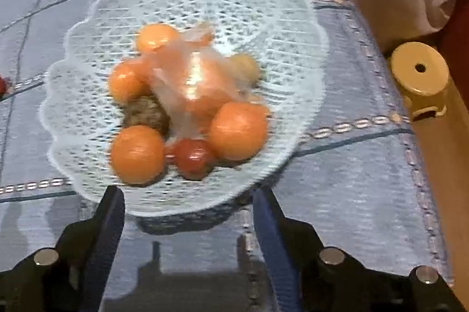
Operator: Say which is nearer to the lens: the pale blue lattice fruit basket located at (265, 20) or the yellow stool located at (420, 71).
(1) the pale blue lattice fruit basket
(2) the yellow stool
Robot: 1
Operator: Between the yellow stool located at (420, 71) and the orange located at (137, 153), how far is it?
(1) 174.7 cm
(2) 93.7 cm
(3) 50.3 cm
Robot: 2
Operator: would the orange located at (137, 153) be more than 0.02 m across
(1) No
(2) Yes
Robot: 2
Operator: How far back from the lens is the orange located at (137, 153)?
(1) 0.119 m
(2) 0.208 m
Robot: 2
